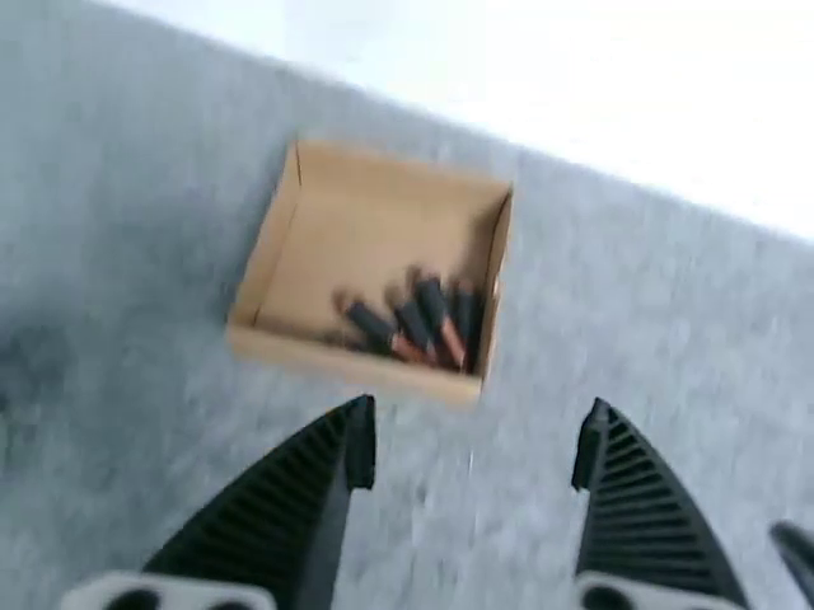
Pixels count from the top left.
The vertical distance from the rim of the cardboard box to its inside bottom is 5.1 cm.
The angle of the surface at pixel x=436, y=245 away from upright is 90 degrees.
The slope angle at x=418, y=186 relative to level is 88 degrees.
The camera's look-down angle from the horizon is 65 degrees.
